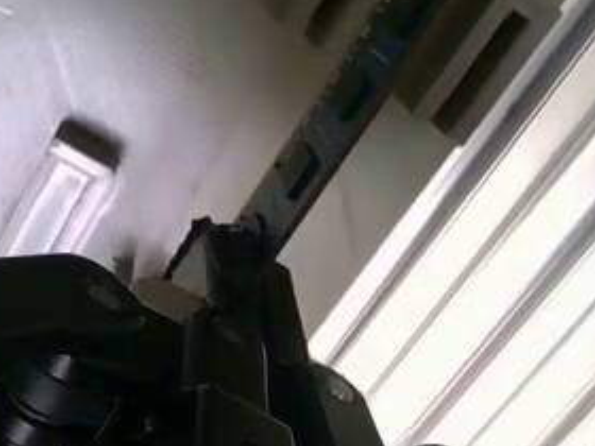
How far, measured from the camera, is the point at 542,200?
242 mm

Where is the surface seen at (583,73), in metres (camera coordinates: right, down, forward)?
(0.072, -0.037, 0.230)

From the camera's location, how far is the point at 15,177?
21.1 centimetres

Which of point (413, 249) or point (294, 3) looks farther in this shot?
point (413, 249)

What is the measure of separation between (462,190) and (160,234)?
8.3 cm

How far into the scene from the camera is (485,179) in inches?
9.33

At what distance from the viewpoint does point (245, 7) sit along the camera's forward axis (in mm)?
205

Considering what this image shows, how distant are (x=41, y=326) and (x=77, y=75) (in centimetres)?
12.1

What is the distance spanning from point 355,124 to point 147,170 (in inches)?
3.13

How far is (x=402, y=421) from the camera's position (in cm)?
26.4

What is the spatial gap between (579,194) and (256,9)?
0.340 ft

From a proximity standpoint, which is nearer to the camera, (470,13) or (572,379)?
(470,13)

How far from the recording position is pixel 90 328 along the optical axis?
0.103 meters

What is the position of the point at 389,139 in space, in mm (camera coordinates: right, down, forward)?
(23, -21, 222)

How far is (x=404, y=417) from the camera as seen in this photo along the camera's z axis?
0.264 meters

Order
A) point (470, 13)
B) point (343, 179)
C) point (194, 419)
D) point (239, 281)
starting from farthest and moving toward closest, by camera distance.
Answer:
1. point (343, 179)
2. point (470, 13)
3. point (239, 281)
4. point (194, 419)

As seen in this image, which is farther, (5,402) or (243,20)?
(243,20)

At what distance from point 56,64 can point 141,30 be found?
0.022m

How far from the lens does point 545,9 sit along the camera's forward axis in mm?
193

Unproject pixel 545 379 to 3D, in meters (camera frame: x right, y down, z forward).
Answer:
(0.076, 0.048, 0.264)

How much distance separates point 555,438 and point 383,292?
0.081 m

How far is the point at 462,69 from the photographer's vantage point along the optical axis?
0.641ft

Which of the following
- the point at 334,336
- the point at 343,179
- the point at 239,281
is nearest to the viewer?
the point at 239,281
